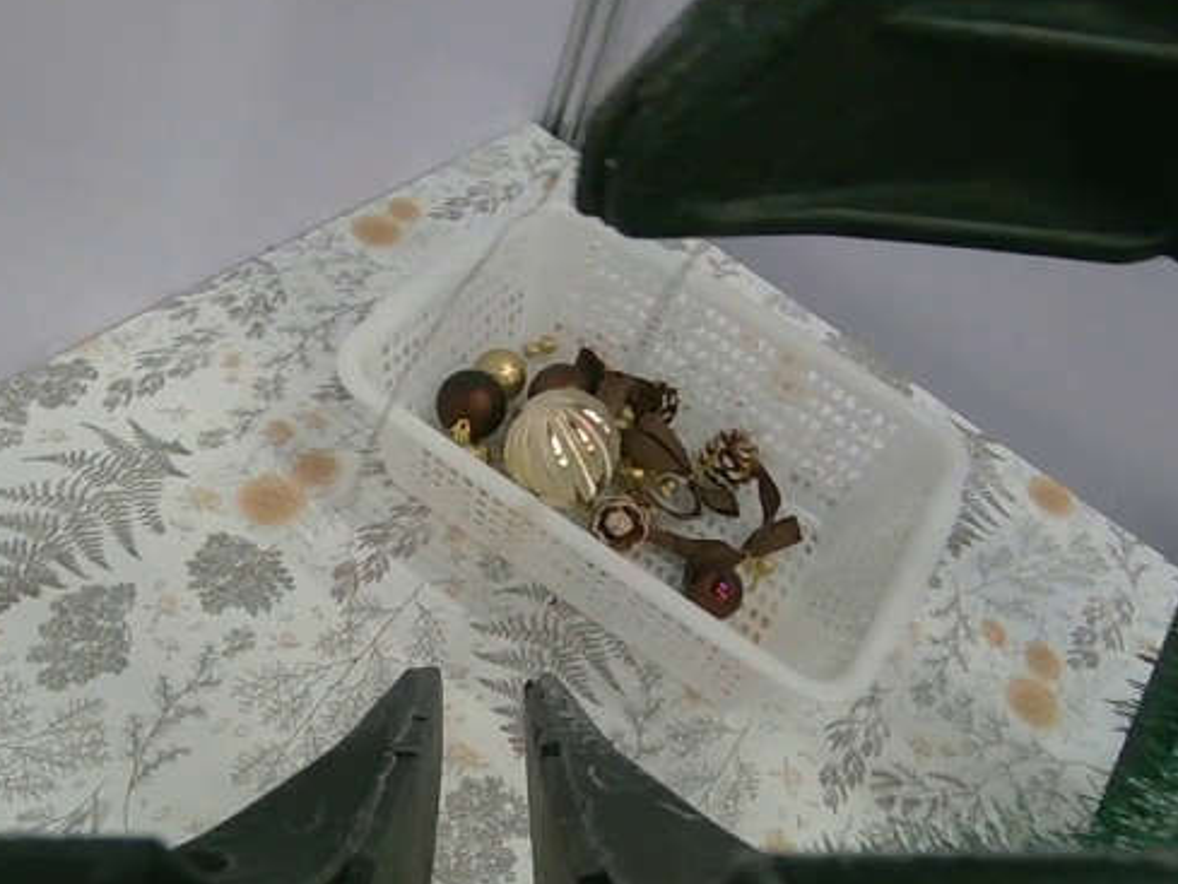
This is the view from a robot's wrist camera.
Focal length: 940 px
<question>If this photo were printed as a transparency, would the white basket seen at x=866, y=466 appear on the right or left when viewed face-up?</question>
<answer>right</answer>
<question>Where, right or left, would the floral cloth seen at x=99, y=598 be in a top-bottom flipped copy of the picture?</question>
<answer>left</answer>
